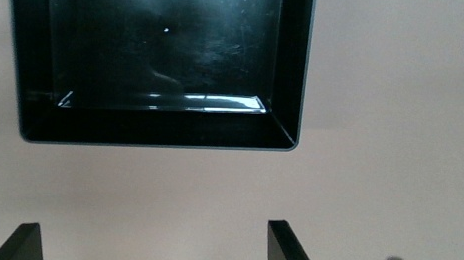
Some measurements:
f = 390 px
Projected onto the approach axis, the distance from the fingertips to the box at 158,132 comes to thirty-one centimetres.
